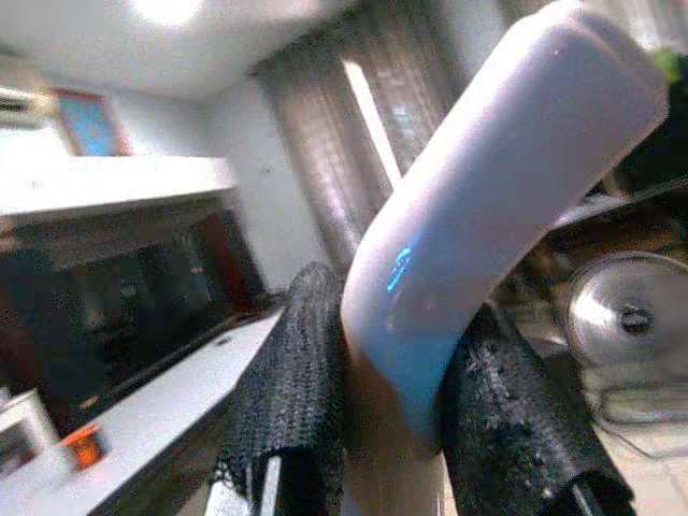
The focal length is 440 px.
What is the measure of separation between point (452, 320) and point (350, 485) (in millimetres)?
38

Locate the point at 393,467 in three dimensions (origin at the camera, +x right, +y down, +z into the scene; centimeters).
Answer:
(0.9, 3.8, 7.7)

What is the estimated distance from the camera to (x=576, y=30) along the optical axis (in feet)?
0.202

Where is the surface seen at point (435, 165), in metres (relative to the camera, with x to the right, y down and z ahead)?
(0.014, -0.014, 0.067)

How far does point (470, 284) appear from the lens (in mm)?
67

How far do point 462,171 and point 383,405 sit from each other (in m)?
0.040

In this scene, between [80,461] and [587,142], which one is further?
[80,461]

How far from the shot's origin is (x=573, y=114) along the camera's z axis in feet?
0.204

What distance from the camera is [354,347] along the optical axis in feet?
0.232

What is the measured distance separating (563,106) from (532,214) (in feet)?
0.051

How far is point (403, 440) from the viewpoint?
0.074m

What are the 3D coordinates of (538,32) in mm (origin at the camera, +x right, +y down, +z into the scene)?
(28, -32, 63)

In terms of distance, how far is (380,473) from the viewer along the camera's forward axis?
0.256ft

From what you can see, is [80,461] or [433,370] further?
[80,461]

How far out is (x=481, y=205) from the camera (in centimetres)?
6.4

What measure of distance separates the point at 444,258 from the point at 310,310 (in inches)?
0.92

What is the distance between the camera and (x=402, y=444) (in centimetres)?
7.5

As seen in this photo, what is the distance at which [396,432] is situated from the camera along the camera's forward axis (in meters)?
0.074

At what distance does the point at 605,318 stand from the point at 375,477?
1.325m
